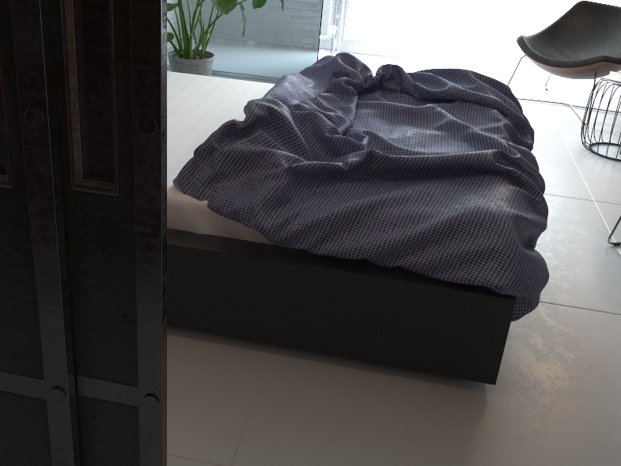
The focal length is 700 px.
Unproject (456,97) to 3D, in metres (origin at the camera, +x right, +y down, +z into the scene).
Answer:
(0.59, -0.55, 2.84)

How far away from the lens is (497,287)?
1.99 meters

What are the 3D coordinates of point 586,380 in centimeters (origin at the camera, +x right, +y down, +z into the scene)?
(86, 46, 226)

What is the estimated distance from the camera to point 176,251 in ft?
6.94

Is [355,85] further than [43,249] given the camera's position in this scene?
Yes

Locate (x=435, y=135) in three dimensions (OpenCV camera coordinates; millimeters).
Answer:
(460, -360, 2587)

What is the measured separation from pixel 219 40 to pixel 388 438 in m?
3.78

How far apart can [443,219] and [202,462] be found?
94 cm

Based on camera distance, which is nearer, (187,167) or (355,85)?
(187,167)

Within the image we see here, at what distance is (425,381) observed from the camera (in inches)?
85.6

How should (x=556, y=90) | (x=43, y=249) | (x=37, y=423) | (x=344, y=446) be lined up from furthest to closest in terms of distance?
(x=556, y=90)
(x=344, y=446)
(x=37, y=423)
(x=43, y=249)

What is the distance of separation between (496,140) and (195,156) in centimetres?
105

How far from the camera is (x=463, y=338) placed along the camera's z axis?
82.0 inches

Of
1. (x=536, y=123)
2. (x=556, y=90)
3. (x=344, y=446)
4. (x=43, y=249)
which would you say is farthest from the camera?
(x=556, y=90)

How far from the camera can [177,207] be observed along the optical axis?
217 centimetres

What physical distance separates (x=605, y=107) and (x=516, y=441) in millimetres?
3829

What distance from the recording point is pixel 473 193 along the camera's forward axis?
7.12 feet

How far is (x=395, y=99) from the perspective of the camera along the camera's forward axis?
2997 mm

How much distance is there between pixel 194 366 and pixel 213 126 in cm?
106

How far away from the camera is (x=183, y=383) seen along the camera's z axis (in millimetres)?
2062

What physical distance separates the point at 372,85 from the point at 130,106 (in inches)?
93.3

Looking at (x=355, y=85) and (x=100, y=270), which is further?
(x=355, y=85)

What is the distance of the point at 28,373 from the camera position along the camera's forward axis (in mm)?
959
